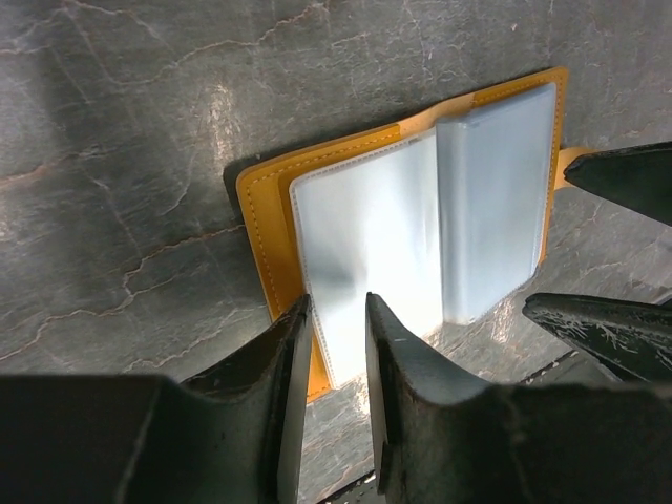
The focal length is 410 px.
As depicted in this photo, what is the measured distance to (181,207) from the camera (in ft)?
0.387

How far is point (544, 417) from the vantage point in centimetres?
3.1

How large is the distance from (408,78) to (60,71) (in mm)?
103

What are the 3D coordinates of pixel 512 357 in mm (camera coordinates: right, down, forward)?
(112, 68, 268)

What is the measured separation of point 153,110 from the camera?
0.345ft

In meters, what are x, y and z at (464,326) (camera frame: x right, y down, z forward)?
(0.066, 0.040, 0.223)

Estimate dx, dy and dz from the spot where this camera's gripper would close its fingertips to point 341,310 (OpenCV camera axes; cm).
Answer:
(0.2, 0.2, 0.6)

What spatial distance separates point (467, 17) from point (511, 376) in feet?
0.737

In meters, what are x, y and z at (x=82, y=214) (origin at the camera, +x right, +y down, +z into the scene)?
(-0.067, -0.010, 0.105)

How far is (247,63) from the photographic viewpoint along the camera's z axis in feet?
0.371

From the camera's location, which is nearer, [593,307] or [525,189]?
[593,307]

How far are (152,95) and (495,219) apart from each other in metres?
0.137

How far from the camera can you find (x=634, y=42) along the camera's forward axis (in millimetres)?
210

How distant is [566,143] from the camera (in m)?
0.211

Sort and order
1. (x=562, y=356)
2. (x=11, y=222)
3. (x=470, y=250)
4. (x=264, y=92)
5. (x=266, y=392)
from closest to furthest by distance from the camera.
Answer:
1. (x=266, y=392)
2. (x=11, y=222)
3. (x=264, y=92)
4. (x=470, y=250)
5. (x=562, y=356)

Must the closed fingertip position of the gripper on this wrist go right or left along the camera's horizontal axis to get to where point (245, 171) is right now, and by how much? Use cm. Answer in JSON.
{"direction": "left", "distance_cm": 2.6}

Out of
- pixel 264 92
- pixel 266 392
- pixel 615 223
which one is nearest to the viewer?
pixel 266 392

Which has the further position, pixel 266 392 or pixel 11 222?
pixel 11 222

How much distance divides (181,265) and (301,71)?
0.069m

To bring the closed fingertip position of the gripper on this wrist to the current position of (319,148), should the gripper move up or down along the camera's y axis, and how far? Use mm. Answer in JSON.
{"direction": "up", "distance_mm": 52}

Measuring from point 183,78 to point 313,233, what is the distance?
0.189 feet

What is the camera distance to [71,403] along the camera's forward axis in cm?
3.2

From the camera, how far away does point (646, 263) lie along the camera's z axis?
33.7 cm

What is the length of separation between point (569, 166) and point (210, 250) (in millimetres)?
156

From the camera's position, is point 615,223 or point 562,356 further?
point 562,356

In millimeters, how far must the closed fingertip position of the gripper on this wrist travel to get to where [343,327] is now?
14

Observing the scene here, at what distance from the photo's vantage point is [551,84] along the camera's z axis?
174 millimetres
